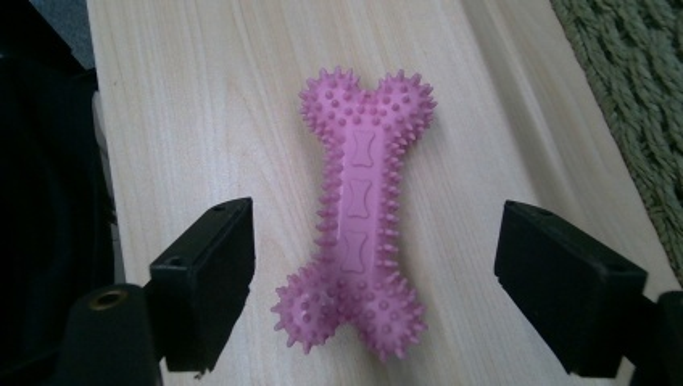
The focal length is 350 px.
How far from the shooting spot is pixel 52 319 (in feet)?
0.691

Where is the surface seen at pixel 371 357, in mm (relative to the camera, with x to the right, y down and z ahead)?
(13, 71, 151)

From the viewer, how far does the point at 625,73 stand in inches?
5.77

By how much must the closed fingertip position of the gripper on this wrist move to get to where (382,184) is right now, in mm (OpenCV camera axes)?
(8, -10, 27)

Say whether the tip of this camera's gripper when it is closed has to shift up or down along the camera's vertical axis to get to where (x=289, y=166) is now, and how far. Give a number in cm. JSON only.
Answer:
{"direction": "up", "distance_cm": 1.9}

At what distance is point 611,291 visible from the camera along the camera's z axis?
2.49 inches

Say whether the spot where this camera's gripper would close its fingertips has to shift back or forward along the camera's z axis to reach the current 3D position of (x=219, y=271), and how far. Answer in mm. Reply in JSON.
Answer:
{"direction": "back", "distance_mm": 37}

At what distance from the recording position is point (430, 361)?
149mm

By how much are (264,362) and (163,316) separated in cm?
10.0

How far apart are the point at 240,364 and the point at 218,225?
10.0 cm

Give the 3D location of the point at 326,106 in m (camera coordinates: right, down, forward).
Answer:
(-0.006, -0.036, 0.147)

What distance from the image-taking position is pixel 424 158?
0.548 feet

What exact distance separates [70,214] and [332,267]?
0.200m

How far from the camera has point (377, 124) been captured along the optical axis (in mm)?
144

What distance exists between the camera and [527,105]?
0.169 metres

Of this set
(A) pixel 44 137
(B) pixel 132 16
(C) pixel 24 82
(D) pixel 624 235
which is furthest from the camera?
(C) pixel 24 82

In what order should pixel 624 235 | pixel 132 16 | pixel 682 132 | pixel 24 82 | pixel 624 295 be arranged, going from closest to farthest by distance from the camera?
1. pixel 624 295
2. pixel 682 132
3. pixel 624 235
4. pixel 132 16
5. pixel 24 82

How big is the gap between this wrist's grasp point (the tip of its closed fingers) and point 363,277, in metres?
0.031

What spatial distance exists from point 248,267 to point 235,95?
4.56 inches

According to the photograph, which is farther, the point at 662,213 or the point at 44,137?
the point at 44,137

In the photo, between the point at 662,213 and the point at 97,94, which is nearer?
the point at 662,213

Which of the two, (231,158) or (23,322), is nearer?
(231,158)

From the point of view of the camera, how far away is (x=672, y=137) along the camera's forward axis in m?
0.135

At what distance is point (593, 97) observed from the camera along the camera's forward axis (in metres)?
0.167

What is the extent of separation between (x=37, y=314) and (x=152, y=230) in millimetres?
113

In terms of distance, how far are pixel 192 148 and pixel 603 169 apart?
0.196 meters

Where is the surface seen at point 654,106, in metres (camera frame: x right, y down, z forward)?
(0.124, -0.034, 0.138)
